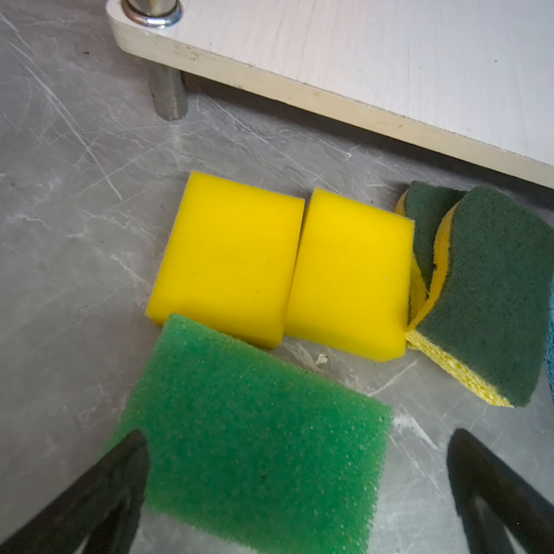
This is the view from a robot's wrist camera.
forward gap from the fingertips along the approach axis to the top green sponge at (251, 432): 29 millimetres
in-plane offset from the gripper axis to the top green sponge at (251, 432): left by 20 millimetres; down by 30 millimetres
